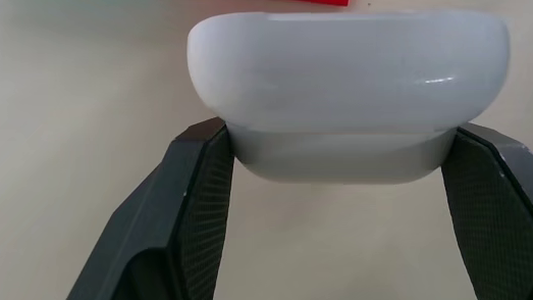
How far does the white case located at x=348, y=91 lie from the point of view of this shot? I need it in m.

I'd estimate 0.07 metres.

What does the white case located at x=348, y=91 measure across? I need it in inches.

About 2 inches across.

